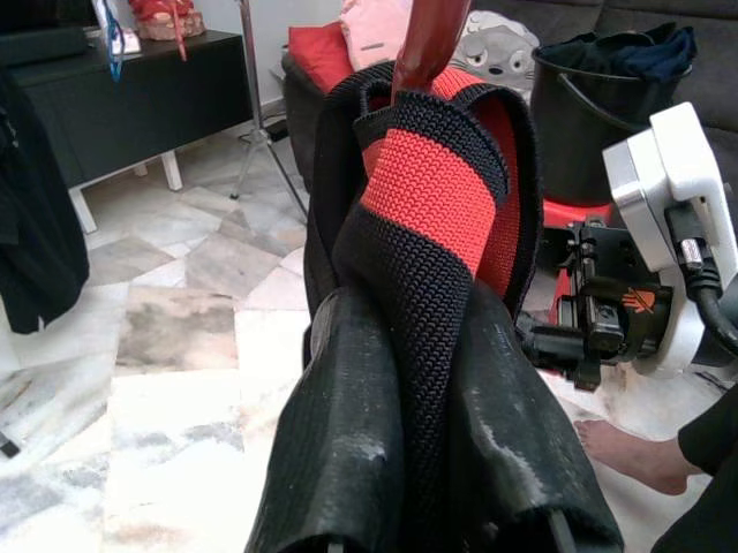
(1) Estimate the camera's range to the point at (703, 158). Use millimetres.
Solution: 154 millimetres.
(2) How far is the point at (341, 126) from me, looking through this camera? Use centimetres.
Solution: 10.3 centimetres.
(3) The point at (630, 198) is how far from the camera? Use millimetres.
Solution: 167 millimetres.
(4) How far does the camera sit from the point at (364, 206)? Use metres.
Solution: 0.073 metres.
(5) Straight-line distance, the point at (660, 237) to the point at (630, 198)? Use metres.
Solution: 0.020 metres.
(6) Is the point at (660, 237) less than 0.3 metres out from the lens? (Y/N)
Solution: Y.
